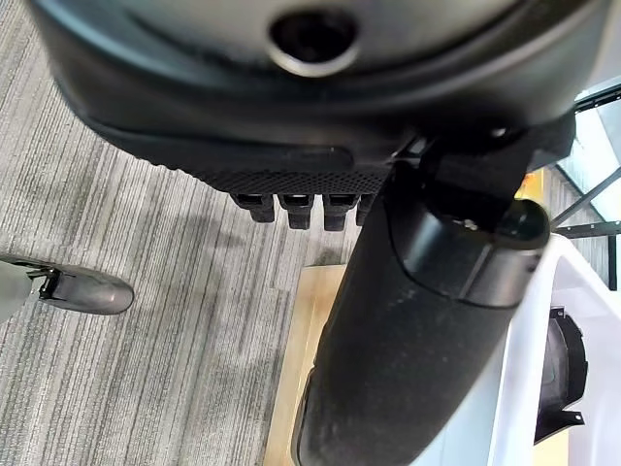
Question: Need depth of the spot at pixel column 309, row 154 from the camera.
Answer: around 6.1 cm

Question: distance from camera to the spot at pixel column 296, row 170?
Answer: around 6.8 cm

Question: depth from camera for the spot at pixel column 362, row 426
Answer: around 8.9 cm

Question: So how far is the spot at pixel column 273, row 441 from the spot at pixel column 309, row 154?
Answer: around 67.2 cm

Question: So how far away from us is the spot at pixel column 273, row 441 in this picture?
Answer: around 58.5 cm

Question: Given 100 cm, is the spot at pixel column 68, row 268 nearer the camera than that?
Answer: yep

Question: What distance is the spot at pixel column 592, row 319 from the camera at?
Answer: around 43.3 cm

Question: The spot at pixel column 306, row 406 is how far from the camera?
Answer: around 10.4 cm

